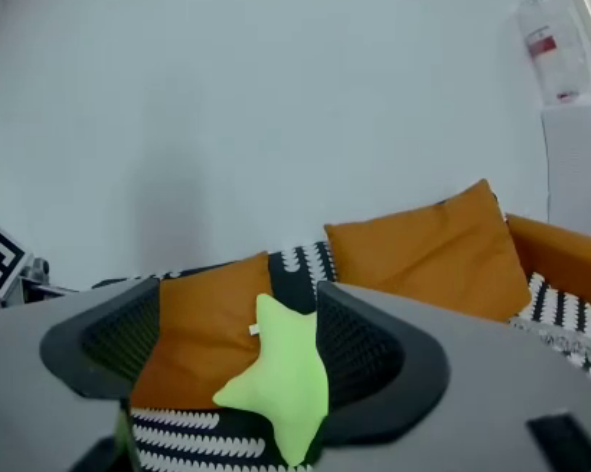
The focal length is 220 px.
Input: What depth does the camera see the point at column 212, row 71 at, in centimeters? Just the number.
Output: 47.9
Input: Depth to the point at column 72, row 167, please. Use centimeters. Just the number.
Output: 50.4
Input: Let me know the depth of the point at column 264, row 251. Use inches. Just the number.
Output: 26.9
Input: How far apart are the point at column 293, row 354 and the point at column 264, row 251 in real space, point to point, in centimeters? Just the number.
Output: 32.4
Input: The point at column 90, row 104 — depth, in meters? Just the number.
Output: 0.438
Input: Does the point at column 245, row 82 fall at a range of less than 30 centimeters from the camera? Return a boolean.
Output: False
